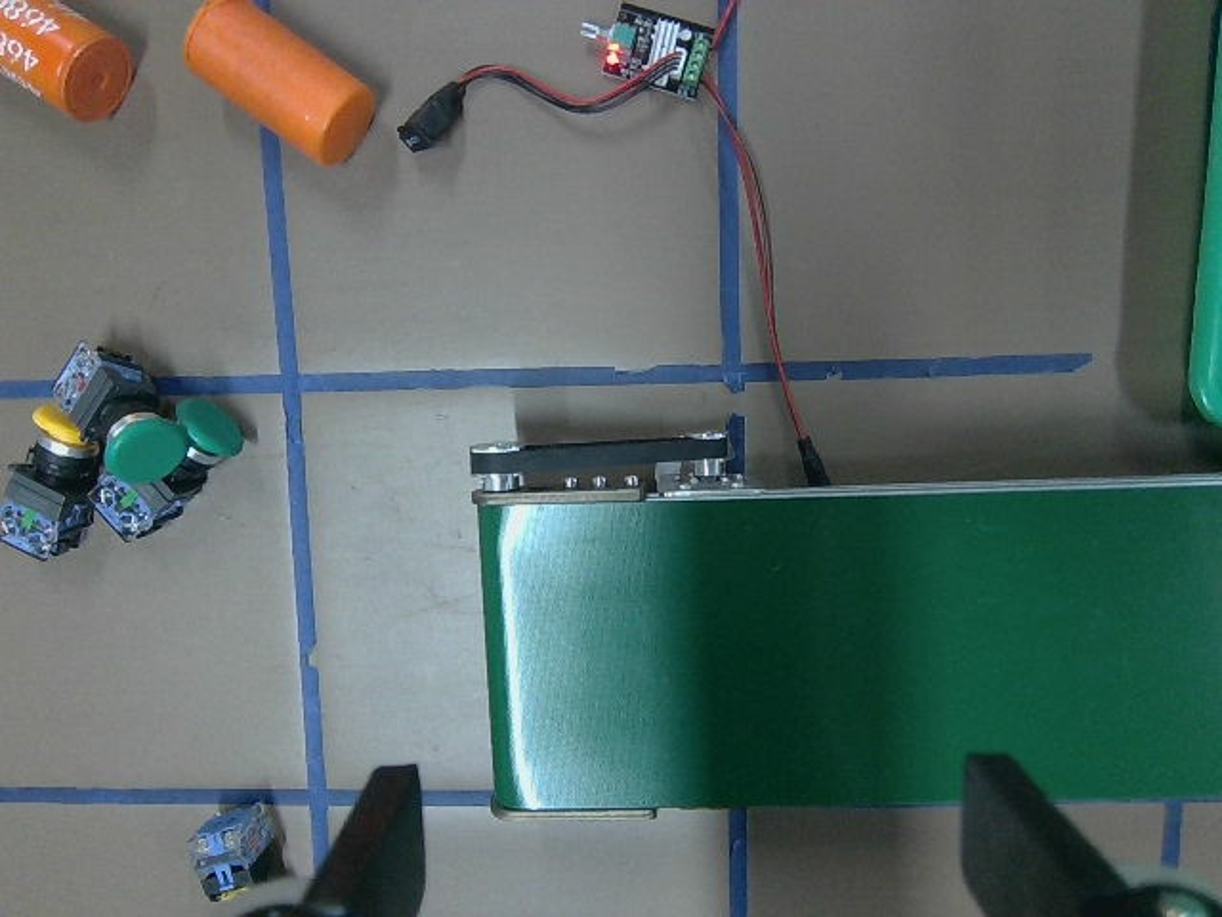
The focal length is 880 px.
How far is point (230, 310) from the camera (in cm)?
48.1
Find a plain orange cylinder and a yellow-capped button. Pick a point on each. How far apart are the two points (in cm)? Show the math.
Plain orange cylinder: at (264, 67), depth ≈ 42.1 cm
Yellow-capped button: at (52, 421), depth ≈ 45.6 cm
Offset across the image ≈ 20.8 cm
Depth offset = 45.6 − 42.1 = 3.5 cm
Straight-line distance = √(offset across the image² + depth offset²) = √(20.8² + 3.5²) = 21.1 cm
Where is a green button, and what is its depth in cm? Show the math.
Position in the image: (214, 430)
Edges: (183, 401), (236, 454)
Size in the image = √((236 − 183)² + (454 − 401)²) = 75 px
Physical size ≈ 3.8 cm
Distance from the camera = focal length × physical size / size in the image = 880 × 3.8 / 75 = 44.6 cm
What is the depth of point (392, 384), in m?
0.481
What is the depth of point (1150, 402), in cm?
46.3
